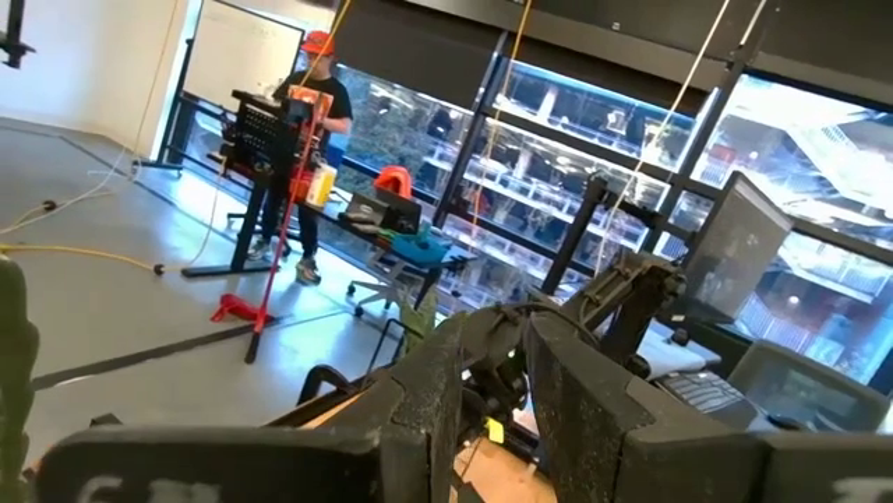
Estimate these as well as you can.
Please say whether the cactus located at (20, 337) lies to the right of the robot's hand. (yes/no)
no

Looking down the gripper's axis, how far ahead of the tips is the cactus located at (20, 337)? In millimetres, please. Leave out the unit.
74

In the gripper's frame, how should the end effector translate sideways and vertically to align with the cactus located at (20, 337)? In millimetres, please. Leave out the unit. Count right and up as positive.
[-199, -45]

